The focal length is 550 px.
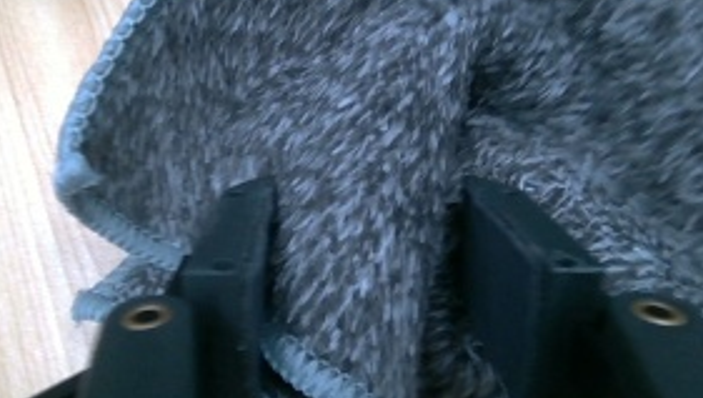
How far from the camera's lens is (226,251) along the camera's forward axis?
0.236 feet

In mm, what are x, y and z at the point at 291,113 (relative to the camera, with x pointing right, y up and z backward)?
(-12, 16, -103)

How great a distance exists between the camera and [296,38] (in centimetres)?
11.3

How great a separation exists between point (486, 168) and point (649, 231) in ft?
0.101

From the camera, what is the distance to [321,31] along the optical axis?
0.113 meters

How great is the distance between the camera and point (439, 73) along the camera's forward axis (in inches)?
3.78

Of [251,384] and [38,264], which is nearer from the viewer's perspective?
[251,384]

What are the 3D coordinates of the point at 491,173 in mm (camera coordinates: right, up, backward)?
(26, 5, -104)

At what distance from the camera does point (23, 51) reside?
0.470ft

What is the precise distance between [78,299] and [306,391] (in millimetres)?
55

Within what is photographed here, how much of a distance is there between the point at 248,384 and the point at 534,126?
0.257 feet

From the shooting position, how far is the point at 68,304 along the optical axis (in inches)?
4.56

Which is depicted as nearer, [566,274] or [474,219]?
[566,274]

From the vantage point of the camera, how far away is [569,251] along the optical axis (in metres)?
0.073

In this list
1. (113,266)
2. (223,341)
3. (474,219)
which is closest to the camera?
(223,341)

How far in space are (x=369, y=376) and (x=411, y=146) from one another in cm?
3.6

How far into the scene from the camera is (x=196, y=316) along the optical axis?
66mm
